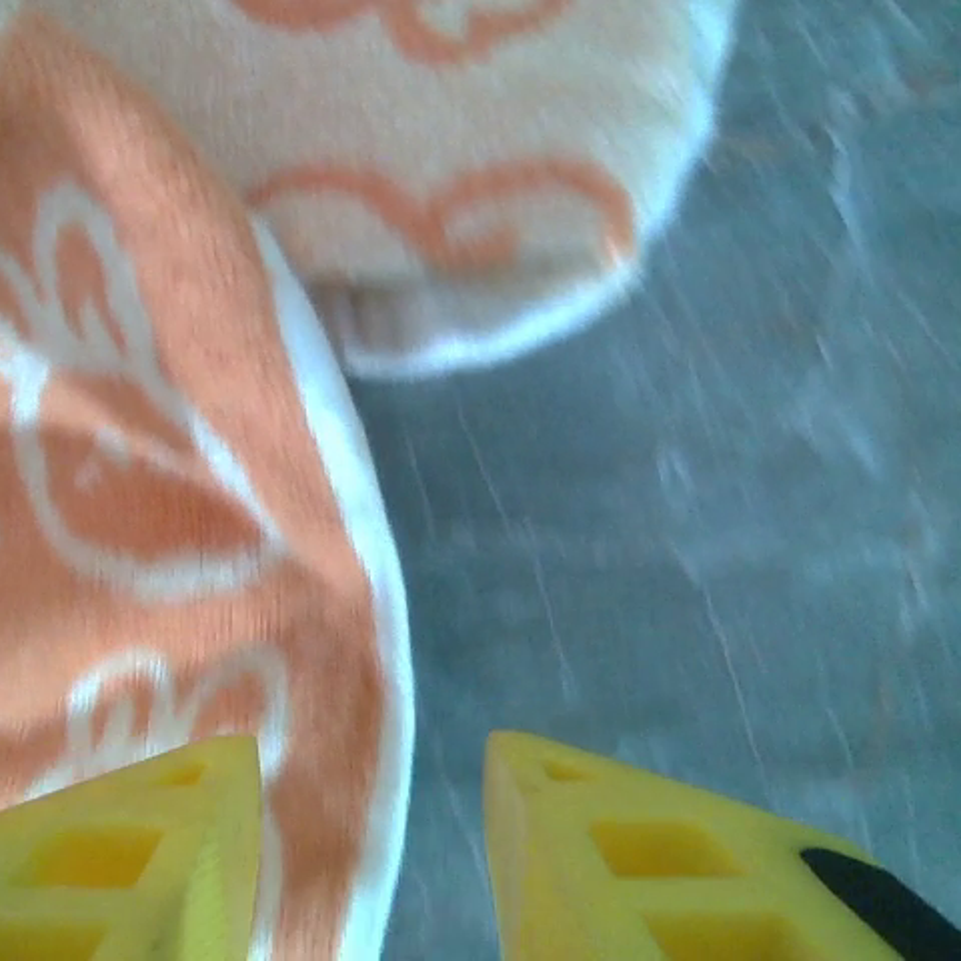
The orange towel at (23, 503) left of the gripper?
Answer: yes
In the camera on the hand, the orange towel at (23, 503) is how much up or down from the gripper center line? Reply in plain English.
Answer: The vertical component of the orange towel at (23, 503)'s offset from the gripper axis, in the wrist image, is 0.011 m up.
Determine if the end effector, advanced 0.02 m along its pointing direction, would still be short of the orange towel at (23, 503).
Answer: yes
